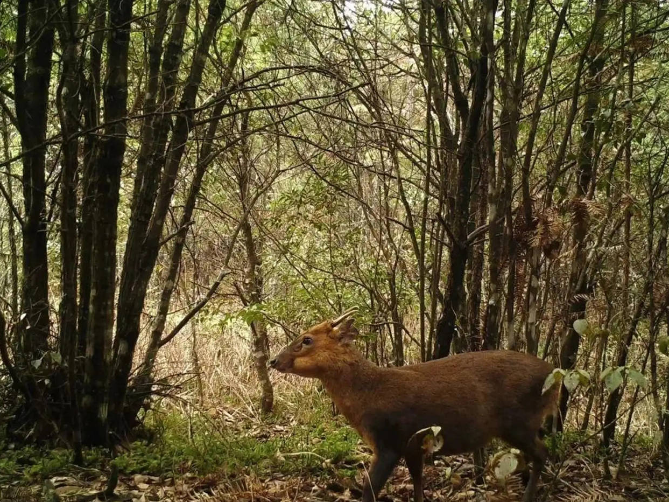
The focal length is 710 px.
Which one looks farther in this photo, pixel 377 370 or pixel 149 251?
pixel 149 251

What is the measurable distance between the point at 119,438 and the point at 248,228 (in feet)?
13.5

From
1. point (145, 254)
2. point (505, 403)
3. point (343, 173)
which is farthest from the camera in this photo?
point (343, 173)

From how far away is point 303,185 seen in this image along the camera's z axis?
8.82 m

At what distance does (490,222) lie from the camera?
17.0ft

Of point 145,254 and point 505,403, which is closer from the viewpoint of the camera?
point 505,403

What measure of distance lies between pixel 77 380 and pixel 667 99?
566cm

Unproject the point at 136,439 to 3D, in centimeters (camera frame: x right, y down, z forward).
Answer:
(-173, 165, 618)

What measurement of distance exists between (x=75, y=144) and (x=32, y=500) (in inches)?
103

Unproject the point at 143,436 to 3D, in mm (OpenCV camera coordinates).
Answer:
(-1704, 1659, 6313)

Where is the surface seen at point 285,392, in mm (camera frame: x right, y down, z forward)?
(-714, 2058, 10275)

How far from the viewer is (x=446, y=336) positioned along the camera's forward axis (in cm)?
574

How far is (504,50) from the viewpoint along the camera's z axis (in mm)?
5590

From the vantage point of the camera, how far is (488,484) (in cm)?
518

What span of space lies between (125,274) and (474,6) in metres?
3.64

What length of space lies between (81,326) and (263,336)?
470cm

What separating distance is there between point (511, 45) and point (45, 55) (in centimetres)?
399

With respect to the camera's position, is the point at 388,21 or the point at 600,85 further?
the point at 388,21

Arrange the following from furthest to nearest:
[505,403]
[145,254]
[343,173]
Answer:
1. [343,173]
2. [145,254]
3. [505,403]

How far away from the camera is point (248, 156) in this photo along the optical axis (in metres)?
8.71

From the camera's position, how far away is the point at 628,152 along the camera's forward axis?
5740 millimetres

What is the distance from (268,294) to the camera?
1033cm

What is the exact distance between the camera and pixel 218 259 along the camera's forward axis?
35.8 feet
